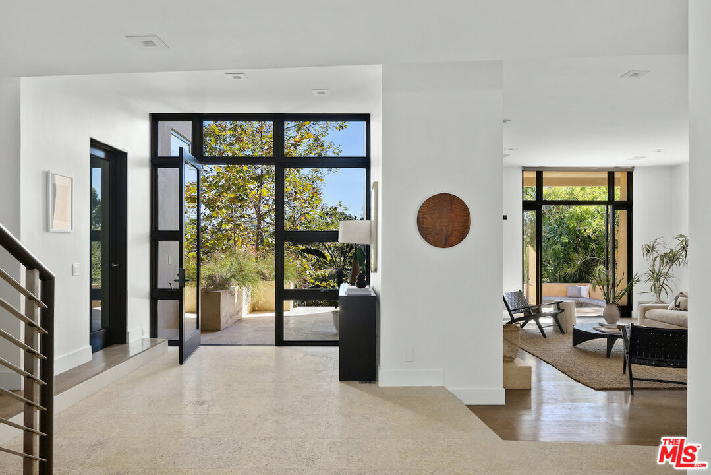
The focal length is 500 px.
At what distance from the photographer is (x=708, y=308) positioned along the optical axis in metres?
1.19

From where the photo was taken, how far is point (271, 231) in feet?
19.7

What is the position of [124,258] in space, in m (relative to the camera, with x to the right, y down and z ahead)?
(-2.44, 0.23, 5.27)

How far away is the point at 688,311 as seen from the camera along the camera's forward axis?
4.08ft

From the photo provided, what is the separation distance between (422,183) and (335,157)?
77.7 inches

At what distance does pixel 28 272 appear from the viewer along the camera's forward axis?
1955 millimetres

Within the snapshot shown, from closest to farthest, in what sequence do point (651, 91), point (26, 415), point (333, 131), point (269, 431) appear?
point (26, 415)
point (269, 431)
point (651, 91)
point (333, 131)

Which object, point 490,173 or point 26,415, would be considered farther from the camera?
point 490,173

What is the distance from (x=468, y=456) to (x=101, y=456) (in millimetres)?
1999

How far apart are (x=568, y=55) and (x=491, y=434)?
7.83ft

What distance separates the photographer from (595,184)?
9250mm

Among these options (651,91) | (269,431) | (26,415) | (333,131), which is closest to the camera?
(26,415)

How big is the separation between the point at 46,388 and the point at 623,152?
816 centimetres

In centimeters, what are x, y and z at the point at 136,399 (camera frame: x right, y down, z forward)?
(-166, 123, 378)

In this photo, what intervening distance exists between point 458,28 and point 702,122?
182cm

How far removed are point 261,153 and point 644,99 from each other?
13.5 feet

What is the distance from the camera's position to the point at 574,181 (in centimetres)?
926

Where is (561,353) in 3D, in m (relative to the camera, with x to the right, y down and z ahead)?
(2.54, 1.42, 6.14)

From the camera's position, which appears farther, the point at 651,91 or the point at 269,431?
the point at 651,91

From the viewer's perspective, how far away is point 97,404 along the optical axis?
144 inches

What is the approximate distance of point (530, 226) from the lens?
9.27 m

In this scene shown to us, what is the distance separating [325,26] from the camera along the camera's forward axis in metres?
2.75

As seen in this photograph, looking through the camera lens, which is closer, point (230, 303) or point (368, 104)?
point (368, 104)
